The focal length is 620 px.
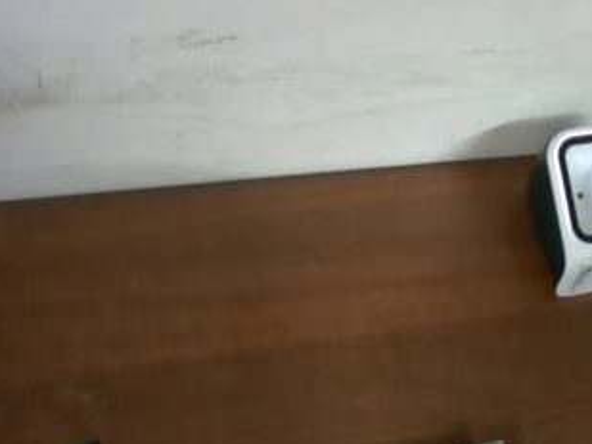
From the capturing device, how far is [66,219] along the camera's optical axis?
566mm

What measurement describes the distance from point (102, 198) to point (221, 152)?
0.116 meters

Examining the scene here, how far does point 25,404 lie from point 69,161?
187mm

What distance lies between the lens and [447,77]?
45.7cm

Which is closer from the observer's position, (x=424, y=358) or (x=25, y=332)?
(x=424, y=358)

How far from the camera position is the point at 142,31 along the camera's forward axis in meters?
0.407

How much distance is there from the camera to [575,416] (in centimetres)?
45.9

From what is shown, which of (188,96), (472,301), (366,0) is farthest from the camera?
(472,301)

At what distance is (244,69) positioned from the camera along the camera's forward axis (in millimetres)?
441

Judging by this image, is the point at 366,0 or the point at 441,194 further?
the point at 441,194

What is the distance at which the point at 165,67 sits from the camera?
436mm

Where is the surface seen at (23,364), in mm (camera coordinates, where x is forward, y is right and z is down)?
(513, -201, 109)

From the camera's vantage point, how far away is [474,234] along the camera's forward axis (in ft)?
1.756

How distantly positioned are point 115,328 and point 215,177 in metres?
0.150

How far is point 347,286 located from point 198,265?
0.408 feet

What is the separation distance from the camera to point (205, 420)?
483 millimetres

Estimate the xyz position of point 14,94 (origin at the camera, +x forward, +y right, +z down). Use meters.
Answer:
(0.455, -0.180, -0.083)

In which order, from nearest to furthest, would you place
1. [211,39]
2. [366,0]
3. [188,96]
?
[366,0]
[211,39]
[188,96]

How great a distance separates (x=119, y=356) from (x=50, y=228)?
129 millimetres

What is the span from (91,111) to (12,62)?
6.1 cm

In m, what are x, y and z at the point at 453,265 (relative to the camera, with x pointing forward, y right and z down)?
(0.525, 0.136, 0.037)

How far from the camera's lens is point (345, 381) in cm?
48.8
